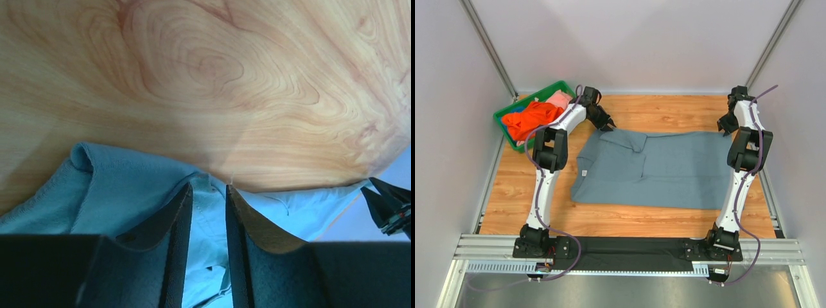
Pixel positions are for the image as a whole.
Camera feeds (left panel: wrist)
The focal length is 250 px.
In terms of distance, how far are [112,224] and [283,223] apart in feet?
0.719

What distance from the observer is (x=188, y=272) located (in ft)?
0.751

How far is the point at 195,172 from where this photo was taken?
14.5 cm

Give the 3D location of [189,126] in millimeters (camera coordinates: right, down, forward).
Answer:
(-10, -15, 123)

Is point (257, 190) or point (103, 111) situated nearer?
point (103, 111)

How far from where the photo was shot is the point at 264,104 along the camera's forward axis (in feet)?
0.482

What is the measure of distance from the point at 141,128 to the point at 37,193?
0.047m

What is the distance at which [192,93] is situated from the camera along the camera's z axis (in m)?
0.111

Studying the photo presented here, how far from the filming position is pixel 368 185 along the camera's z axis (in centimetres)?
52.3

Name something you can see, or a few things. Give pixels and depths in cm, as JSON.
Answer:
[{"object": "shirt", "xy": [122, 192], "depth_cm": 11.3}]

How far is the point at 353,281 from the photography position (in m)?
0.030

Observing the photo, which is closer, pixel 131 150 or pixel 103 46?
pixel 103 46

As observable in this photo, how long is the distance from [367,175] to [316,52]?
44.6 centimetres

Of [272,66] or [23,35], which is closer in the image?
[23,35]

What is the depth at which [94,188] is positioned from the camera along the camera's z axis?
0.101m

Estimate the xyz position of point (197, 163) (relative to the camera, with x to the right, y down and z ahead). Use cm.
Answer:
(-0.7, 0.5, 14.6)

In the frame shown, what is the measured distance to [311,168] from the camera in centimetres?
26.9

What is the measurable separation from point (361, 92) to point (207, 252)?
0.196 meters
